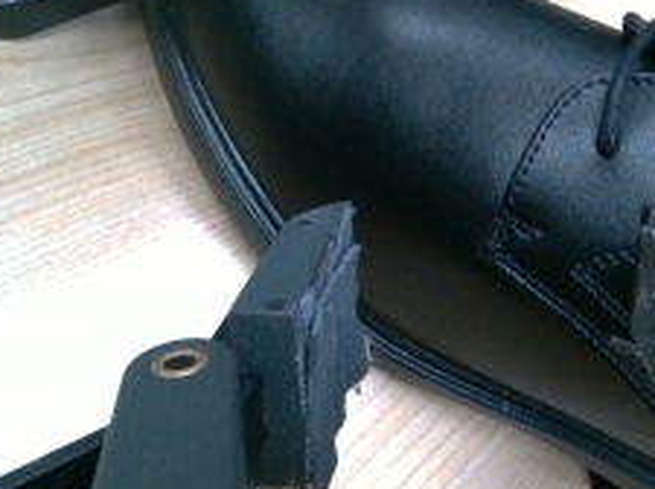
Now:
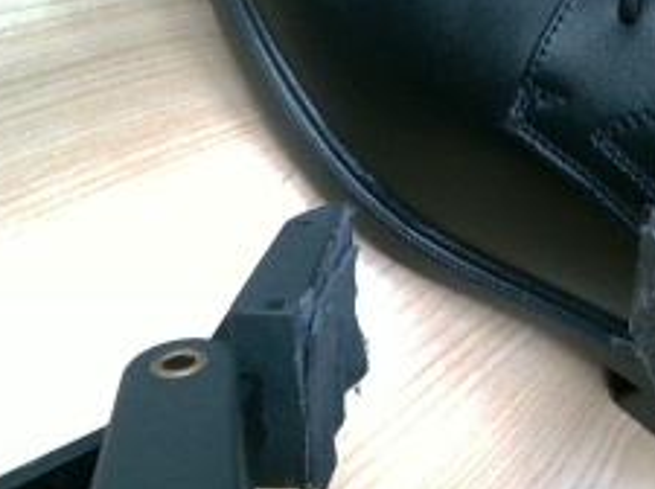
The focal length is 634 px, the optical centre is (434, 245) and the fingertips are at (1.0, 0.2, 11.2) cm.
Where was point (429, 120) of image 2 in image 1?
[403, 241]
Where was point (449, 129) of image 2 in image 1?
[424, 252]
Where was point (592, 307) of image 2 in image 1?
[572, 418]
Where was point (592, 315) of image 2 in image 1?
[572, 425]
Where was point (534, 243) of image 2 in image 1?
[513, 363]
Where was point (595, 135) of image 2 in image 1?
[575, 270]
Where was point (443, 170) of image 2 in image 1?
[419, 289]
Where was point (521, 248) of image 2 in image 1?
[499, 366]
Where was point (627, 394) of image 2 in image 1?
out of view
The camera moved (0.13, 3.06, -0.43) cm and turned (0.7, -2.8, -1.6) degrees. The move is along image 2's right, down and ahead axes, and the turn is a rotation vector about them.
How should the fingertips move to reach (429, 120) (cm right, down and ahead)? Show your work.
Same point in image 1: (403, 241)
Lens distortion: small
Without the rotation = (403, 241) rotated by (-0.7, 2.8, 1.6) degrees = (434, 248)
Disparity in y = 248 - 120 = 128 px
Pixels from centre = 248 - 245 = 3 px
Depth = (focal length * move down - pixels from centre * move ahead) / disparity = (634 * 3.06 - 3 * (-0.43)) / 128 = (1940.04 - (-1.29)) / 128 = 1941.33 / 128 = 15.2 cm
Right of the camera = (x - centre x) * depth / focal length = (429 - 434) * 15.2 / 634 = -0.1 cm
Down from the camera = (y - centre y) * depth / focal length = (120 - 245) * 15.2 / 634 = -3.0 cm
From the fingertips = (right, down, depth) - fingertips = (-0.1, -3.0, 15.2) - (1.0, 0.2, 11.2) = (-1.1, -3.2, 4.0) cm
Would closing now pinch that exact spot? no
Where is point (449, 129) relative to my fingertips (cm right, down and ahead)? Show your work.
Same point in image 1: (424, 252)
Lens distortion: small
Without the rotation = (424, 252) rotated by (-0.7, 2.8, 1.6) degrees = (455, 260)
Disparity in y = 260 - 129 = 131 px
Pixels from centre = 260 - 245 = 15 px
Depth = (focal length * move down - pixels from centre * move ahead) / disparity = (634 * 3.06 - 15 * (-0.43)) / 131 = (1940.04 - (-6.45)) / 131 = 1946.49 / 131 = 14.9 cm
Right of the camera = (x - centre x) * depth / focal length = (449 - 434) * 14.9 / 634 = 0.4 cm
Down from the camera = (y - centre y) * depth / focal length = (129 - 245) * 14.9 / 634 = -2.7 cm
From the fingertips = (right, down, depth) - fingertips = (0.4, -2.7, 14.9) - (1.0, 0.2, 11.2) = (-0.6, -2.9, 3.7) cm
Would closing now pinch that exact spot? no
